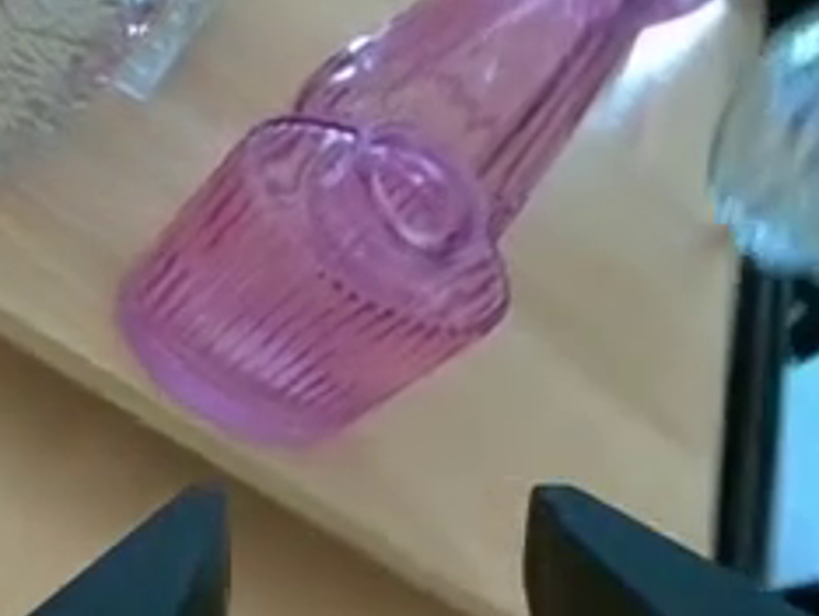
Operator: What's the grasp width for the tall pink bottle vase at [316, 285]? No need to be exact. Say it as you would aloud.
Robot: Eight centimetres.
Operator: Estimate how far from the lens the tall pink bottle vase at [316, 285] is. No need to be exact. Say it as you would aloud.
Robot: Twenty-three centimetres.
